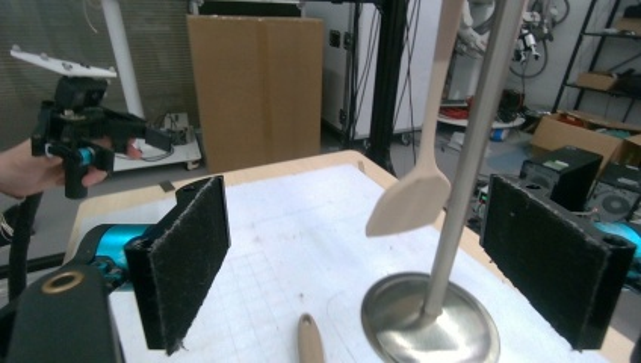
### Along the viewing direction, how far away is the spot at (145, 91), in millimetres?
It's about 2288 mm away.

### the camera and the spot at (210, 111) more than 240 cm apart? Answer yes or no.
No.

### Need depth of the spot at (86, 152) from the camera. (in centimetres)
I'd say 31.9 cm.

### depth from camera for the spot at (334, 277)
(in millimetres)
That's 423 mm.

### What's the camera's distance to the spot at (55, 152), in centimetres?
I'd estimate 31.5 cm.

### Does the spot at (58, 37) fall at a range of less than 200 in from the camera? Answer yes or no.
Yes.

